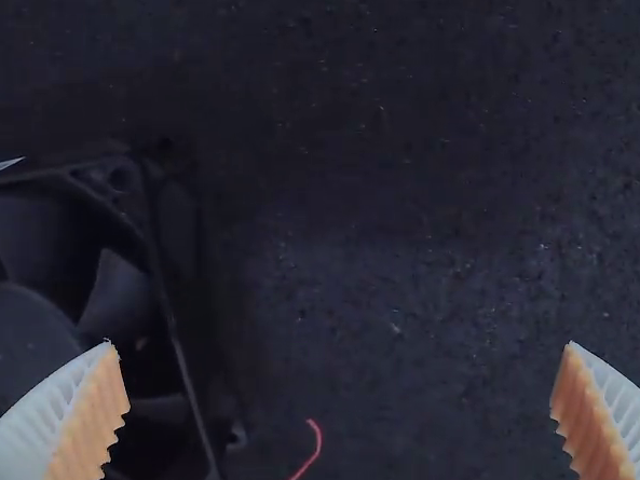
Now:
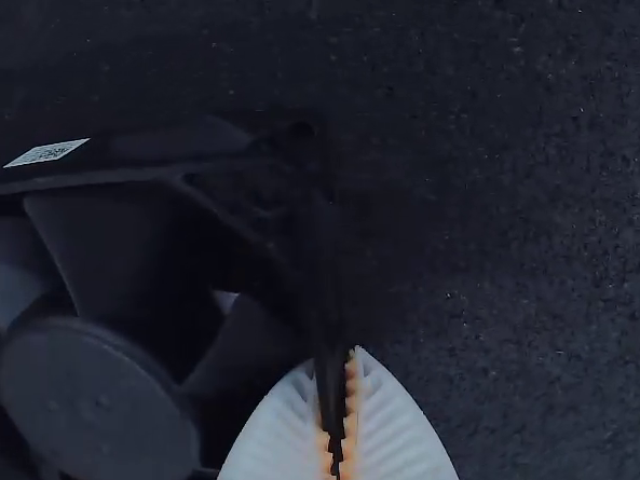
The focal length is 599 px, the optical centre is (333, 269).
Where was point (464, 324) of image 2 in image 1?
[308, 289]
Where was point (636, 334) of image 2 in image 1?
[464, 293]
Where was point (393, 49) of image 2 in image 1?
[233, 79]
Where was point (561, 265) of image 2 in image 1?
[382, 236]
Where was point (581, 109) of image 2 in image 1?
[383, 108]
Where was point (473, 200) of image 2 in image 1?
[301, 188]
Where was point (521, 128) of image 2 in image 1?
[334, 129]
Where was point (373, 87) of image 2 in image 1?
[221, 109]
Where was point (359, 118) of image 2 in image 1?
[212, 132]
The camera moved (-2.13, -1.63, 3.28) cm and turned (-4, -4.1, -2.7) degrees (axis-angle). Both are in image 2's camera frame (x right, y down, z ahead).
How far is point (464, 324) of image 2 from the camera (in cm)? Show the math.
In image 1: (308, 289)
Lens distortion: small
Corrected for the turn = (308, 289) rotated by (4, 4.1, 2.7) degrees = (351, 247)
Shift in x = 351 − 464 = -113 px
Pixels from centre = 351 − 333 = 18 px
Depth = (focal length × move right − pixels from centre × move ahead) / shift = (599 × (-2.13) − 18 × 3.28) / (-113) = (-1275.87 − 59.04) / (-113) = -1334.91 / (-113) = 11.8 cm
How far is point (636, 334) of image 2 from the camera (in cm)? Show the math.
In image 1: (464, 293)
Lens distortion: too large to triangulate
Estimated depth ≈ 11.1 cm
